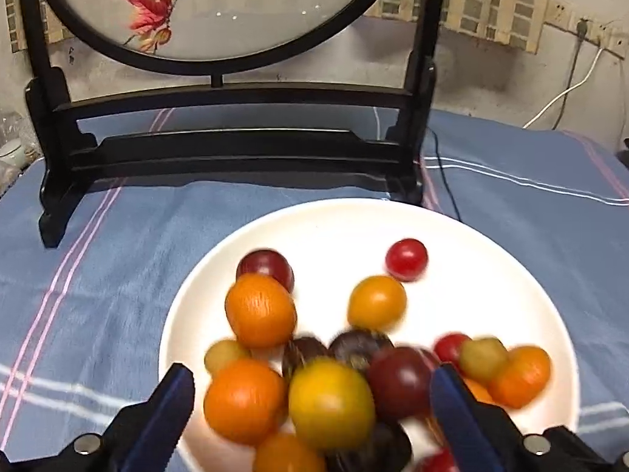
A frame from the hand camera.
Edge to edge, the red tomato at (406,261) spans 0.031 m.
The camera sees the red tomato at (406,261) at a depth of 0.260 m.
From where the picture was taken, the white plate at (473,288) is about 0.264 m away.
